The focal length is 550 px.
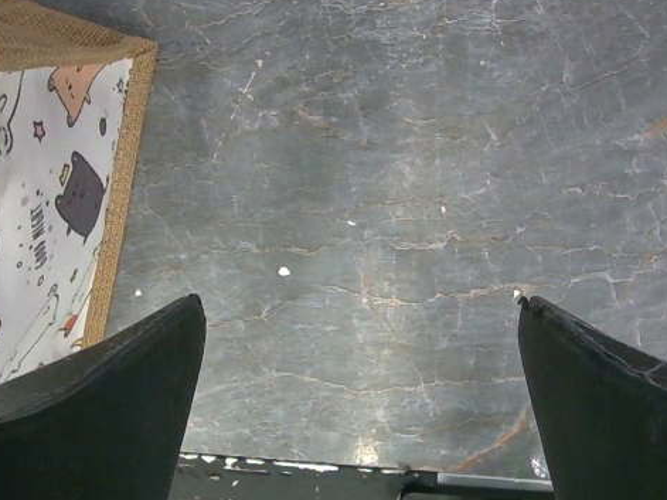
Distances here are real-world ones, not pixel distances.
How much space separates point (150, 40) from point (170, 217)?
10.5cm

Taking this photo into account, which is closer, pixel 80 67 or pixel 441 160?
pixel 80 67

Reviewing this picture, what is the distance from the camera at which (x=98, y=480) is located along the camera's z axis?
3.78 inches

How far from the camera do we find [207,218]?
35.7cm

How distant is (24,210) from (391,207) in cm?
20.4

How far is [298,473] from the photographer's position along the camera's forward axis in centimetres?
41.6

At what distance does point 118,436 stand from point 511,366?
0.334 metres

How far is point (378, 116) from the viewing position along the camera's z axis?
0.336 m

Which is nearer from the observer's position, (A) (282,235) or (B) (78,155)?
(B) (78,155)

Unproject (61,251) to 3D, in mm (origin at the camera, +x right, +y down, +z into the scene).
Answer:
(-134, 1, 280)

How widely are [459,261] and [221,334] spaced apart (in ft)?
0.553

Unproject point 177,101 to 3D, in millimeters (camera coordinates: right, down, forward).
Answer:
(-92, -89, 335)

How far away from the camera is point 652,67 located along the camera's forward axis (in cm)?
32.4

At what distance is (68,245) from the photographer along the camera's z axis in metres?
0.287

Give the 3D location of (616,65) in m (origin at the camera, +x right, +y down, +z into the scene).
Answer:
(0.172, -0.112, 0.325)

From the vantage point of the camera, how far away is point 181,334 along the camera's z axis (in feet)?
0.445

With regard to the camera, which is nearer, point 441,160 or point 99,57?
point 99,57

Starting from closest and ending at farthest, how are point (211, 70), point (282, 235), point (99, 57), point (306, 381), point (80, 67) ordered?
point (80, 67), point (99, 57), point (211, 70), point (282, 235), point (306, 381)

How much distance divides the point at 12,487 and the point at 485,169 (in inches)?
12.41

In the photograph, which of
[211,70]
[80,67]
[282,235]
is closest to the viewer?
[80,67]

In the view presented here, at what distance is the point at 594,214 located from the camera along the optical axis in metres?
0.353

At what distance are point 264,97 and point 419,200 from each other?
0.115 metres

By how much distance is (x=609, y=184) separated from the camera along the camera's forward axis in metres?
0.347
